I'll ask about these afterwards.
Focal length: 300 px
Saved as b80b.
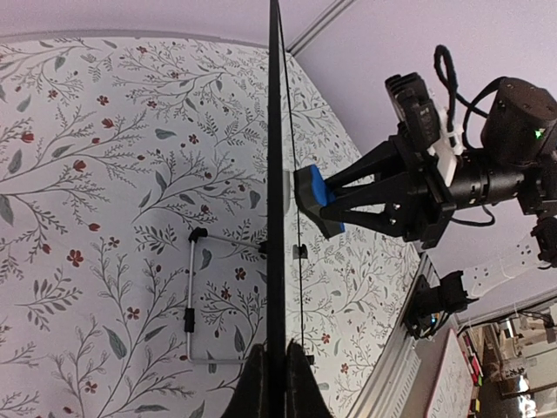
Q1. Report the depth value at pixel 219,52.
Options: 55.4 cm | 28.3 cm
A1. 55.4 cm

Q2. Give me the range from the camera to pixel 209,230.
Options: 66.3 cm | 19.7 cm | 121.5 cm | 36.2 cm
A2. 36.2 cm

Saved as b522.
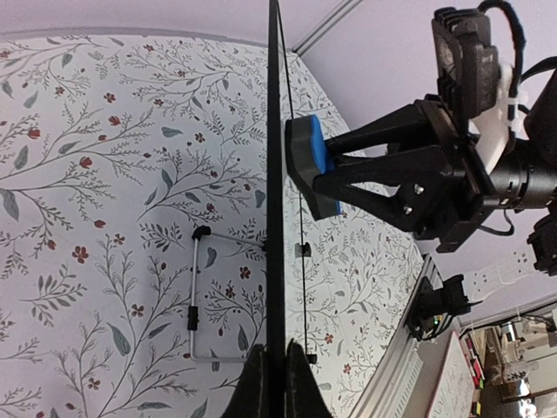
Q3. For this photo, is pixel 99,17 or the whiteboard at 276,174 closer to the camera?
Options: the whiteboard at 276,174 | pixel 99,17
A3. the whiteboard at 276,174

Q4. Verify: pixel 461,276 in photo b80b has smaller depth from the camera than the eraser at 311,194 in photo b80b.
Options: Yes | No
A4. No

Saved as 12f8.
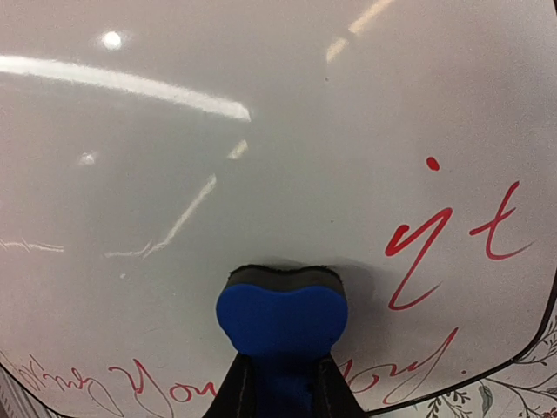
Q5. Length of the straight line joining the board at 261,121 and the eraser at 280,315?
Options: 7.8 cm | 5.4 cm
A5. 5.4 cm

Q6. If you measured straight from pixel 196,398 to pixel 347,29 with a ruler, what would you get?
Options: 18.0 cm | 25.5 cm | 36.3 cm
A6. 18.0 cm

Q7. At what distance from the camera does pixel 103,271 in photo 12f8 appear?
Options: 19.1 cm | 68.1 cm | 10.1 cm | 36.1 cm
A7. 10.1 cm

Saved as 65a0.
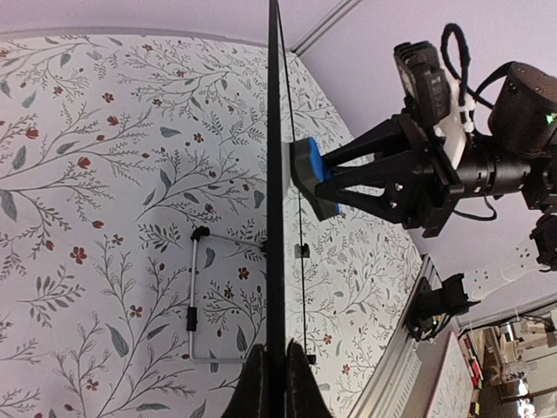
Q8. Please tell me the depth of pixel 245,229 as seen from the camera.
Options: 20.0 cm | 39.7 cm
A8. 39.7 cm

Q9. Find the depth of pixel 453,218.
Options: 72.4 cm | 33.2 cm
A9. 72.4 cm

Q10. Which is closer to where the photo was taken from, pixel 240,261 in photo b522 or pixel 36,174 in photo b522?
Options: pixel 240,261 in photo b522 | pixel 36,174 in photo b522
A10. pixel 36,174 in photo b522

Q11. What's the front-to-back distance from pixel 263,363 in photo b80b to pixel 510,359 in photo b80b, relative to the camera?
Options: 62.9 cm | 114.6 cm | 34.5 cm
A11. 62.9 cm

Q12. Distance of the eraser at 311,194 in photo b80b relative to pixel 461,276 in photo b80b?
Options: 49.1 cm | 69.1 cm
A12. 49.1 cm

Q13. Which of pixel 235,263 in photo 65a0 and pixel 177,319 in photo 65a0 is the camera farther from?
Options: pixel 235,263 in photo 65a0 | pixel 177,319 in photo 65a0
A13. pixel 235,263 in photo 65a0

